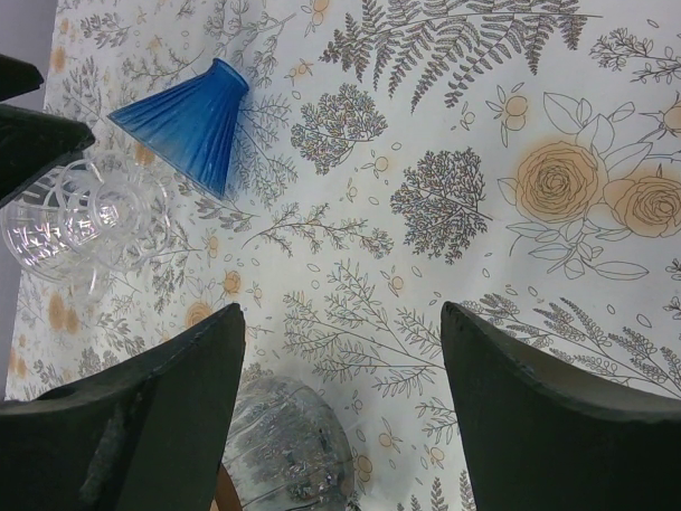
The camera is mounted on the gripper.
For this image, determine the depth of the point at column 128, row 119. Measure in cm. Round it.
Looks like 30 cm.
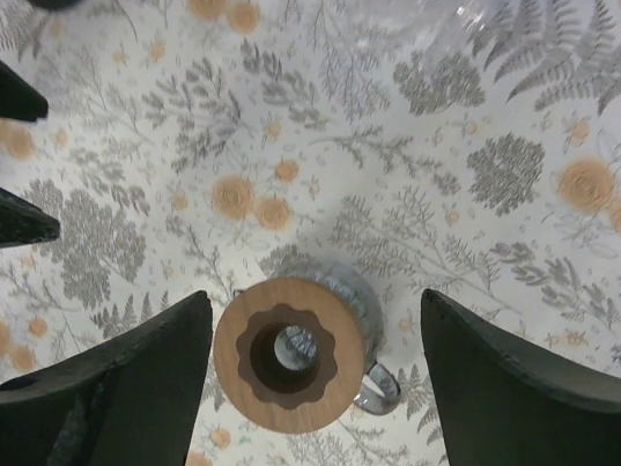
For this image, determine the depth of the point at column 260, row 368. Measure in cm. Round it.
Looks like 30 cm.
